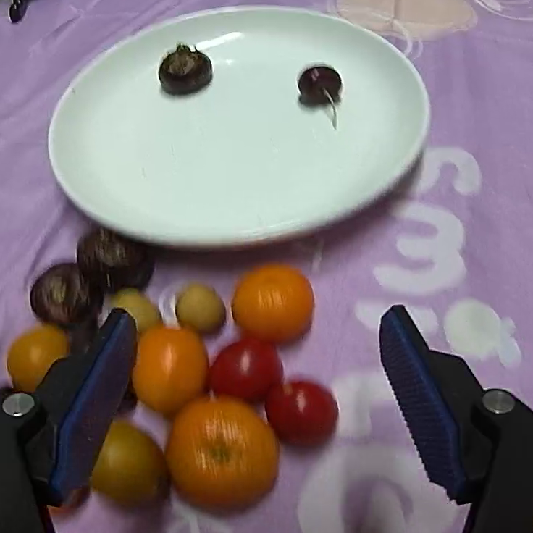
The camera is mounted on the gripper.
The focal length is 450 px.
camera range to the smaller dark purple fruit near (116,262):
8.4 inches
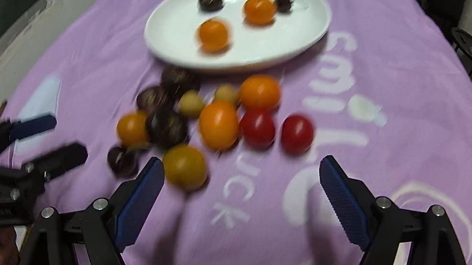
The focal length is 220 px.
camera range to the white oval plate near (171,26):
11.9 inches
